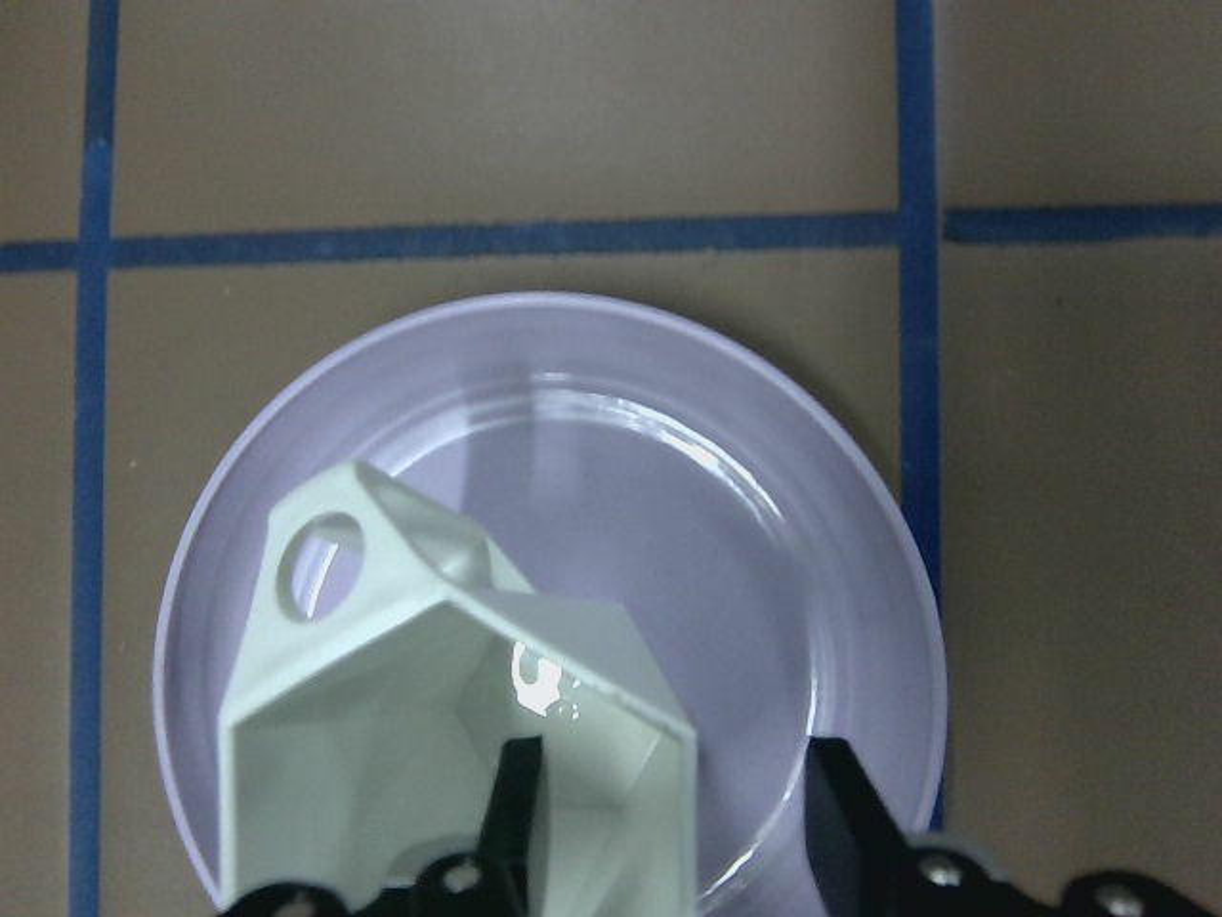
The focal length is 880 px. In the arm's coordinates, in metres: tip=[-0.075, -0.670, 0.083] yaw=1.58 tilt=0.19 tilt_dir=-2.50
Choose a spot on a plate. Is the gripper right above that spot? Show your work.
Plate: at (652, 469)
Spot straight below the gripper: (694, 690)
Offset right in the picture ≈ -0.010 m
Offset up in the picture ≈ 0.058 m
Picture right, in the arm's axes = (cos(yaw), sin(yaw)) = (cos(1.58), sin(1.58)) = (-0.009, 1.000)
Picture up, in the arm's axes = (-sin(yaw), cos(yaw)) = (-1.000, -0.009)
Move = offset right * picture right + offset up * picture up = -0.010 * (-0.009, 1.000) + 0.058 * (-1.000, -0.009) = (-0.058, -0.011) m
Target = tip + move = (-0.075, -0.670) + (-0.058, -0.011) = (-0.133, -0.681) m
Distance to move = sqrt((-0.058)^2 + (-0.011)^2) = 0.059 m
Lined up (within 0.02 m)? 0.059 >= 0.02, so no
